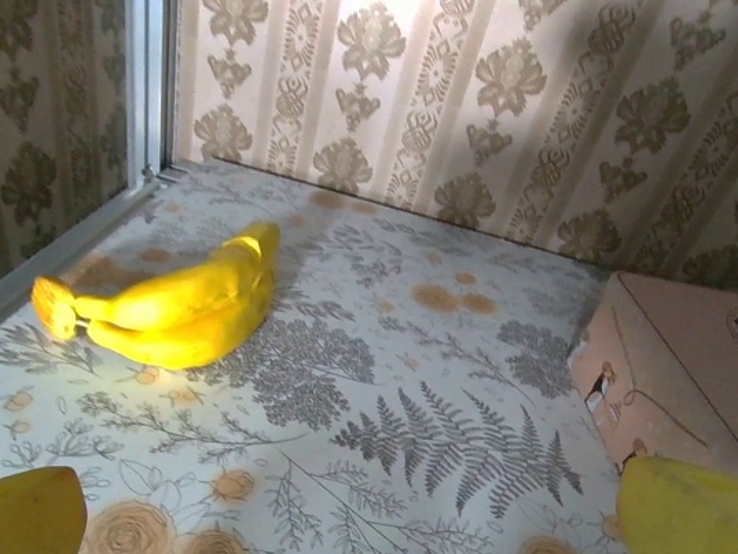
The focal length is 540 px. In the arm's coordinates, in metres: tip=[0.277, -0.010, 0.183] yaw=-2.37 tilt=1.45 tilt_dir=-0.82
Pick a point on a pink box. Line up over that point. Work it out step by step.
Pink box: pixel (693, 377)
Going straight down, the gripper lands: below the picture
Error right in the picture ≈ 0.216 m
Error up in the picture ≈ 0.164 m
Picture right, in the arm's axes = (cos(yaw), sin(yaw)) = (cos(-2.37), sin(-2.37)) = (-0.717, -0.697)
Picture up, in the arm's axes = (-sin(yaw), cos(yaw)) = (0.697, -0.717)
Move = error right × picture right + error up × picture up = 0.216 × (-0.717, -0.697) + 0.164 × (0.697, -0.717) = (-0.041, -0.268) m
New position = tip + move = (0.277, -0.010) + (-0.041, -0.268) = (0.236, -0.278) m
Length of the move = √((-0.041)² + (-0.268)²) = 0.271 m
Lined up before the move (within 0.02 m)? 0.271 ≥ 0.02, so no
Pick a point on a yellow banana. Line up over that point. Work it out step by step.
Yellow banana: pixel (172, 314)
Going straight down, the gripper lands: below the picture
Error right in the picture ≈ -0.077 m
Error up in the picture ≈ 0.191 m
Picture right, in the arm's axes = (cos(yaw), sin(yaw)) = (cos(-2.37), sin(-2.37)) = (-0.717, -0.697)
Picture up, in the arm's axes = (-sin(yaw), cos(yaw)) = (0.697, -0.717)
Move = error right × picture right + error up × picture up = -0.077 × (-0.717, -0.697) + 0.191 × (0.697, -0.717) = (0.188, -0.083) m
New position = tip + move = (0.277, -0.010) + (0.188, -0.083) = (0.465, -0.093) m
Length of the move = √(0.188² + (-0.083)²) = 0.206 m
Lined up before the move (within 0.02 m)? 0.206 ≥ 0.02, so no
